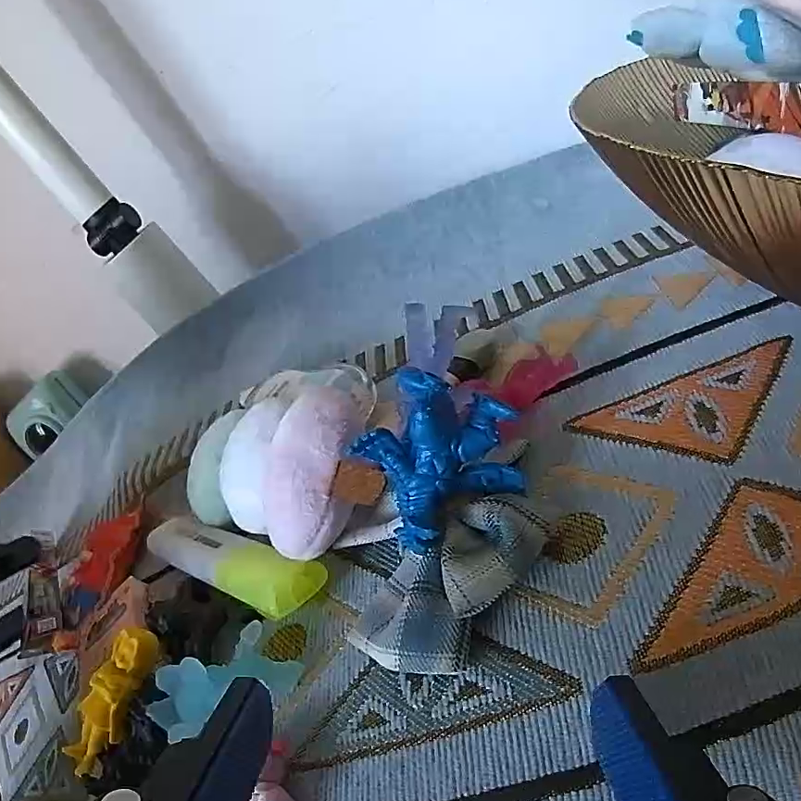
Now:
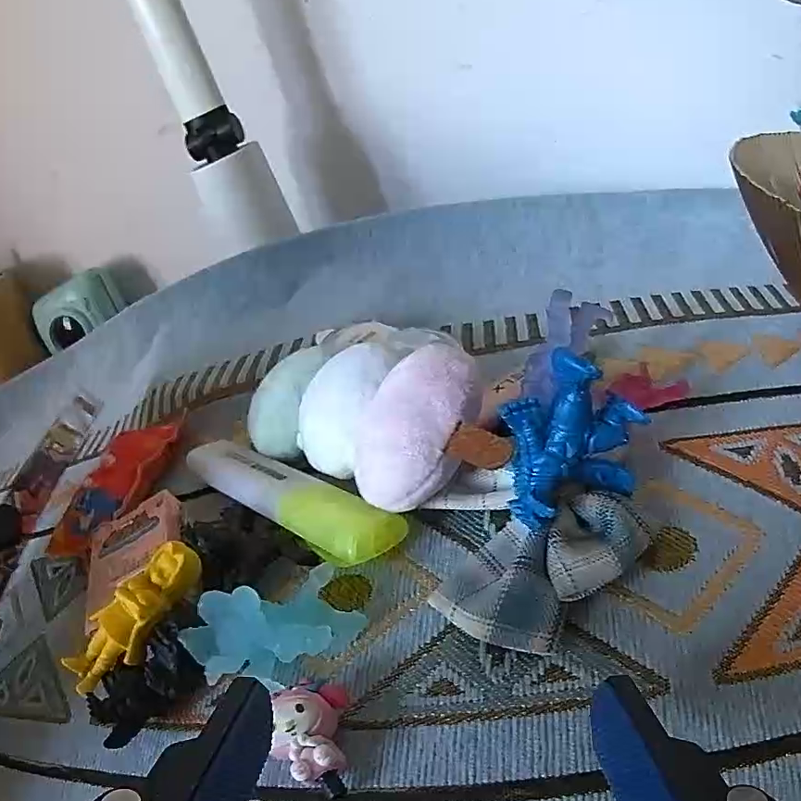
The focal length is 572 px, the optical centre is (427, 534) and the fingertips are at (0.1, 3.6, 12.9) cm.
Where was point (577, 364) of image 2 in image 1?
[417, 382]
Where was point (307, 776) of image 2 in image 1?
out of view
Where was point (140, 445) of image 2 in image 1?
[112, 536]
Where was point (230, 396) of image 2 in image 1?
[178, 473]
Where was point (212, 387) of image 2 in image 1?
[162, 467]
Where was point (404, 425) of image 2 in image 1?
[288, 479]
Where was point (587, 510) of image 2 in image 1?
[476, 520]
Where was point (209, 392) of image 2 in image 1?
[161, 472]
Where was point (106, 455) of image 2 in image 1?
[84, 552]
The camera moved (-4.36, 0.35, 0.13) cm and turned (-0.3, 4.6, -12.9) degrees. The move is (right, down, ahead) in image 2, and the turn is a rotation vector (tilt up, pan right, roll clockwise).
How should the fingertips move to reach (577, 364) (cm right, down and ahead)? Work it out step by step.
Same point in image 1: (417, 382)
Lens distortion: small
Without the rotation = (417, 382) rotated by (0.3, -4.6, 12.9) degrees = (406, 375)
Shift in x = 406 - 577 = -171 px
Pixels from centre = 406 - 427 = -21 px
Depth = (focal length * move right - pixels from centre * move ahead) / shift = (572 * (-4.36) - (-21) * 0.13) / (-171) = (-2493.92 - (-2.73)) / (-171) = -2491.19 / (-171) = 14.6 cm
Right of the camera: about 4.1 cm
Down from the camera: about -4.6 cm
Offset = (right, down, depth) - fingertips = (4.1, -4.6, 14.6) - (0.1, 3.6, 12.9) = (4.0, -8.2, 1.7) cm
Is that point where the fingertips would close? no
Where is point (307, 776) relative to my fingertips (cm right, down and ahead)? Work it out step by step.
Same point in image 1: out of view, so can't triangulate
Estimated depth: about 13.2 cm
Right of the camera: about -3.0 cm
Down from the camera: about 6.1 cm
Offset = (right, down, depth) - fingertips = (-3.0, 6.1, 13.2) - (0.1, 3.6, 12.9) = (-3.1, 2.5, 0.3) cm
Is that point where the fingertips would close? no
